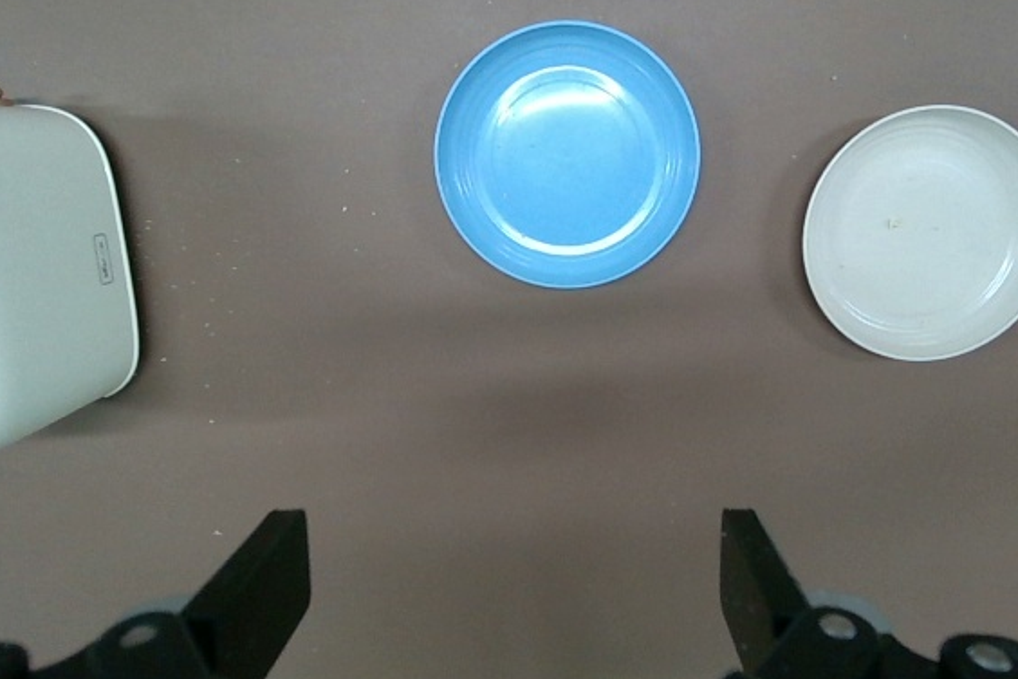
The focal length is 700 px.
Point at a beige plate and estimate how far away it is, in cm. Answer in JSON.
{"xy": [930, 230], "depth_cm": 55.2}
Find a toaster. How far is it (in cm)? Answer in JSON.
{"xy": [42, 271], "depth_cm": 45.5}
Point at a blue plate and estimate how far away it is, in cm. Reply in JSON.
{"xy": [569, 154], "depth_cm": 54.2}
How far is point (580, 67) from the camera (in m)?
0.53
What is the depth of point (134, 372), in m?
0.57
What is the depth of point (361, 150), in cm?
54.8
